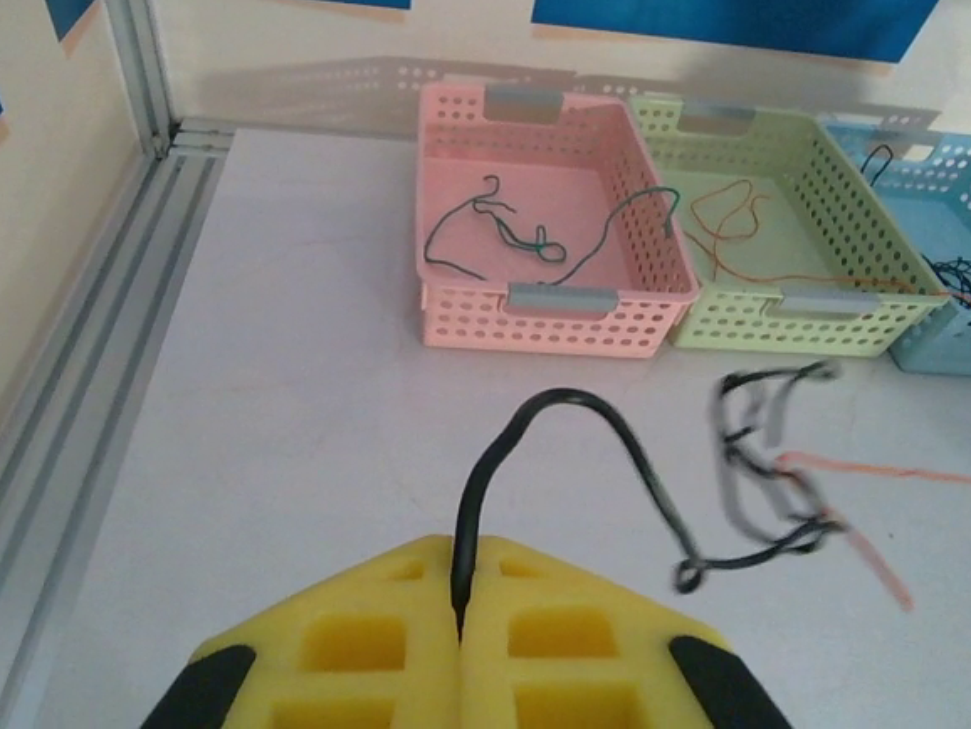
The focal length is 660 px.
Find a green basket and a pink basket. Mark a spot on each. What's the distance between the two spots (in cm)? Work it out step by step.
Green basket: pixel (827, 229), depth ≈ 65.7 cm
Pink basket: pixel (565, 153), depth ≈ 70.2 cm
Gap in the image plane ≈ 27.0 cm
Depth gap = 70.2 − 65.7 = 4.5 cm
Straight-line distance = √(gap in the image plane² + depth gap²) = √(27.0² + 4.5²) = 27.4 cm
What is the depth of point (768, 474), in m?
0.481
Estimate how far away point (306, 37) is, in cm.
68.3
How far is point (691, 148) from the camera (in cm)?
72.1
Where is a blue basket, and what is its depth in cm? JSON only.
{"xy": [934, 195], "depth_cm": 75.6}
